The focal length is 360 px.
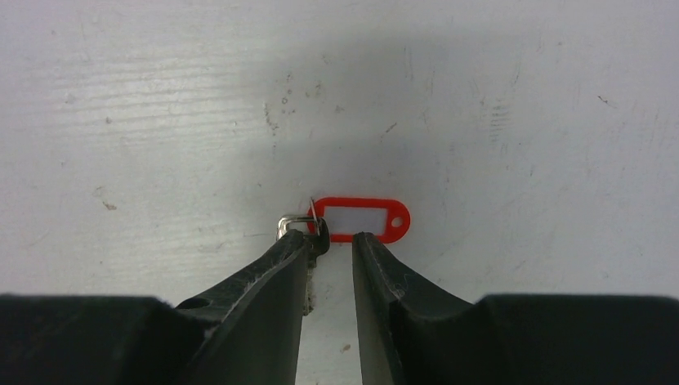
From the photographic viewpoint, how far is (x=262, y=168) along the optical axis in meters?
0.158

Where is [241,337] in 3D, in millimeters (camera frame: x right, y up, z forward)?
(-15, -22, 53)

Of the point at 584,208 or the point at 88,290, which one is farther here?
the point at 584,208

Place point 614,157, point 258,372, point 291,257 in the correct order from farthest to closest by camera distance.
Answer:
point 614,157 > point 291,257 > point 258,372

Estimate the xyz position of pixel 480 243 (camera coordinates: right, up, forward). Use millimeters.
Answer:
(72, -26, 183)

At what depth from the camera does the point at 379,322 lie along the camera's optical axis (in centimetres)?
6.9

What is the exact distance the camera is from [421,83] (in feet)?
0.518

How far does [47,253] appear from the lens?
0.503ft

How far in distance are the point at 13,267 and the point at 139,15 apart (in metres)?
0.122

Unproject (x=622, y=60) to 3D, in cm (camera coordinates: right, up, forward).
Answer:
(13.5, 6.3, 16.9)

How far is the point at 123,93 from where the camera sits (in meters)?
0.142

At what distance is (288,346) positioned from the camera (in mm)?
102

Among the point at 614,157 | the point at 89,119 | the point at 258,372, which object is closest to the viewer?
the point at 258,372

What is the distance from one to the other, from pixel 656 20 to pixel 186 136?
222mm

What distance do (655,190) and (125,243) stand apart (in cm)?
26.9

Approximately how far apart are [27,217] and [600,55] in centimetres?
26.8

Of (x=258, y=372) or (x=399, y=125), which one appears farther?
(x=399, y=125)

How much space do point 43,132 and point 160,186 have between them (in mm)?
49

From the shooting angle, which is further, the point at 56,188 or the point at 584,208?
the point at 584,208

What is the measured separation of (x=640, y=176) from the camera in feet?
0.613

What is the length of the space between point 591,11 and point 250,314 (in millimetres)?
194

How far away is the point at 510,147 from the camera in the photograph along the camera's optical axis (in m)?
0.172

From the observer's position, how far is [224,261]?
166 millimetres
